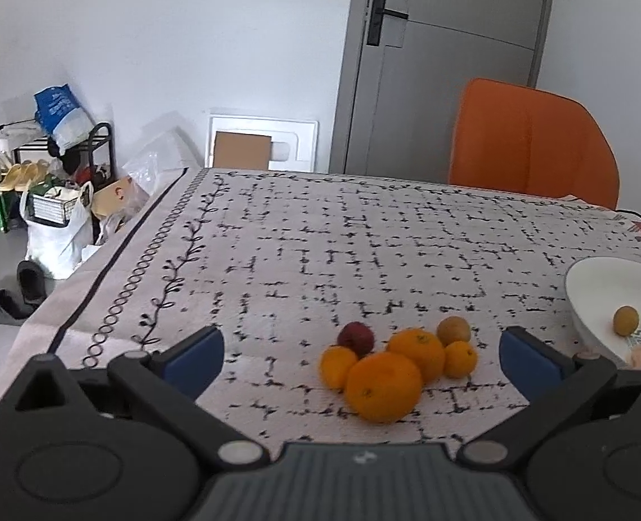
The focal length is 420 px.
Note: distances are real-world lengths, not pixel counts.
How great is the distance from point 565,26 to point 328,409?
5.946ft

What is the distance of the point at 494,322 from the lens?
0.315m

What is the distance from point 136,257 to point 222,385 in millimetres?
168

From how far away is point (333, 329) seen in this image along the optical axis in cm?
29.7

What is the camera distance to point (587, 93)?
1.239 metres

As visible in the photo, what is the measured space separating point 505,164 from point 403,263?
56.0 centimetres

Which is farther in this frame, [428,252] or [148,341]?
[428,252]

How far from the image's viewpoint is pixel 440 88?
5.317 ft

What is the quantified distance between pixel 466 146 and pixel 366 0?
1076 millimetres

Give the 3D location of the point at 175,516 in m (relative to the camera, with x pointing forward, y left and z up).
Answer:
(0.047, 0.021, -0.035)

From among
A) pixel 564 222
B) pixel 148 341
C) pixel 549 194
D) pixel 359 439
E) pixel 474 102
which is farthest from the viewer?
pixel 549 194

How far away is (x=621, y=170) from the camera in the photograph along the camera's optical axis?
3.591 feet

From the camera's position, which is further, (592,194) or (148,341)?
(592,194)

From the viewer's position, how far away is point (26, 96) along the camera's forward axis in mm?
1546

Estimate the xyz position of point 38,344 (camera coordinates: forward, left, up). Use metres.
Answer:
(0.238, 0.196, -0.061)

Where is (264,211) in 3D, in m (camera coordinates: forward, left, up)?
(0.451, 0.062, 0.053)

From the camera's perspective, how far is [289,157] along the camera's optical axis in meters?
1.750

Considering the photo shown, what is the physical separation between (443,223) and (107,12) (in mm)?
1751

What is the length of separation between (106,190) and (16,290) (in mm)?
571

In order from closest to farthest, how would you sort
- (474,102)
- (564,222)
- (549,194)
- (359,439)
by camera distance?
(359,439)
(564,222)
(474,102)
(549,194)

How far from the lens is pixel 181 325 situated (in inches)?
11.10

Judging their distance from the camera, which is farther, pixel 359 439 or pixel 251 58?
pixel 251 58

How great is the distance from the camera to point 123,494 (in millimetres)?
50
